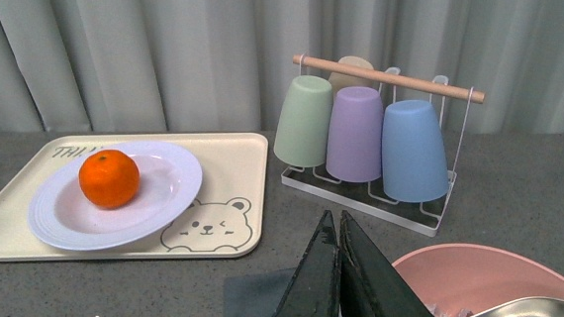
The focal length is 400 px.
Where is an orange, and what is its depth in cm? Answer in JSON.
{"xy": [109, 173], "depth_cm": 51.5}
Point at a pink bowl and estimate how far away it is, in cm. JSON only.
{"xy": [454, 277], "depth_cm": 36.7}
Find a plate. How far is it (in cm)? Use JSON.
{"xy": [62, 218], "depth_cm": 51.1}
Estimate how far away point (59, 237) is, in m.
0.465
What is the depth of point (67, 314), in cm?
41.3
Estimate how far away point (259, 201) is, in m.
0.558
